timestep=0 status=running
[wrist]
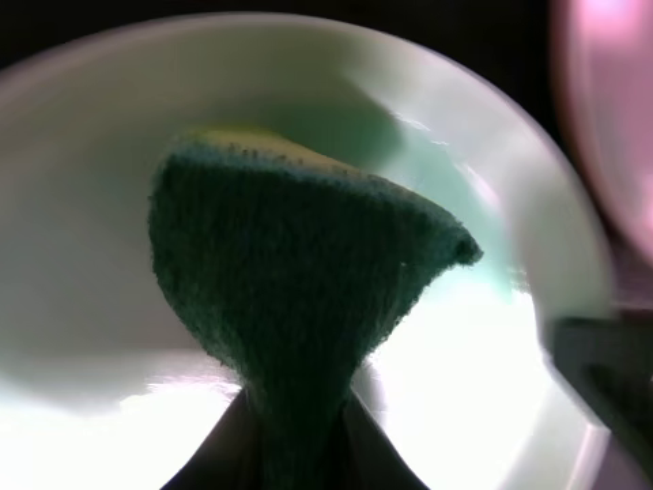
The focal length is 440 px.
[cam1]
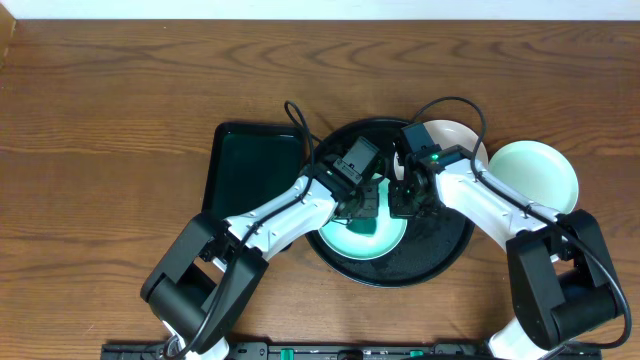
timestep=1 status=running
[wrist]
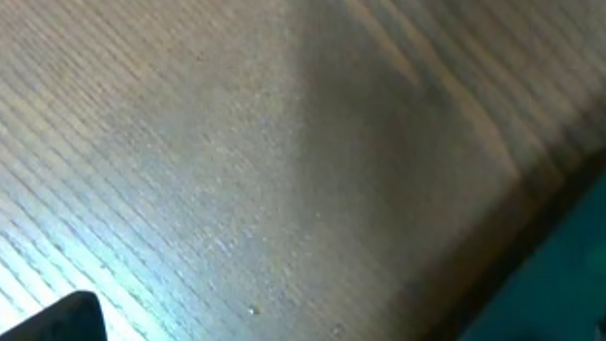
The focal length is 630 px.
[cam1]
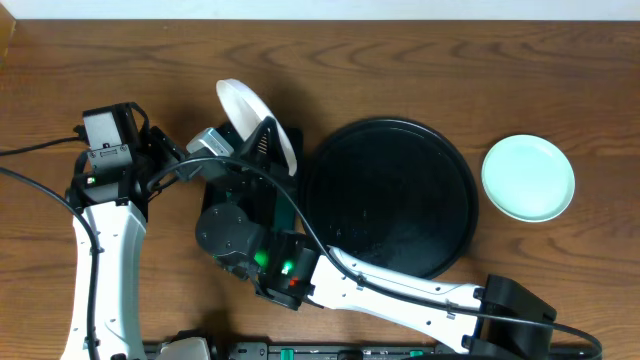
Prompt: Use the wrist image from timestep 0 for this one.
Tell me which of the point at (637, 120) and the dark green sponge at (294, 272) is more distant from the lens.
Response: point at (637, 120)

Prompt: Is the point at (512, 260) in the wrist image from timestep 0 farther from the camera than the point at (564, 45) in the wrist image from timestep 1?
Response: No.

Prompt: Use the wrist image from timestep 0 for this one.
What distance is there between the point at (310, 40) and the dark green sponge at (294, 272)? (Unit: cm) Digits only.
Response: 4.8

